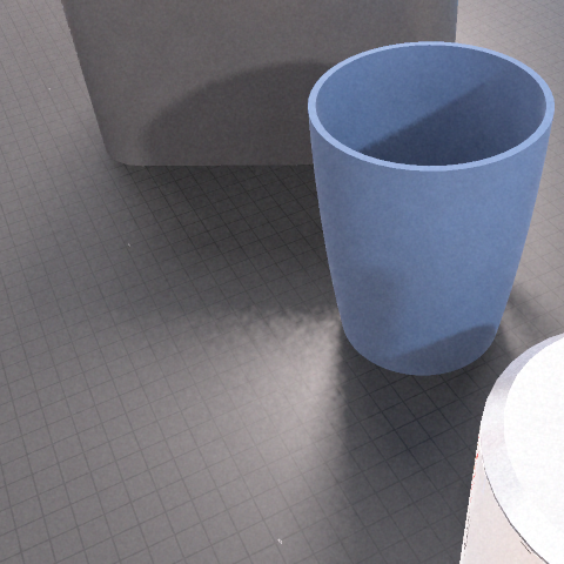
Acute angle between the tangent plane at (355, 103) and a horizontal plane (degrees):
88
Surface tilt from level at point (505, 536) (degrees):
90
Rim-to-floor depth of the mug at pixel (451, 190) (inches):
4.0
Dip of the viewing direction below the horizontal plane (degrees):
44
